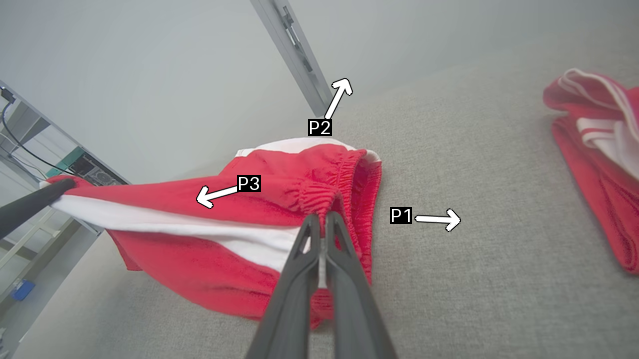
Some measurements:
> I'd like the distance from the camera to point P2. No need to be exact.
About 629mm from the camera.
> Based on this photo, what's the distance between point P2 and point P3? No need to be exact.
approx 571mm
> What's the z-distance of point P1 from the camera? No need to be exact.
It's 166mm away.
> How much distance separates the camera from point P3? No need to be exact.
About 169mm.
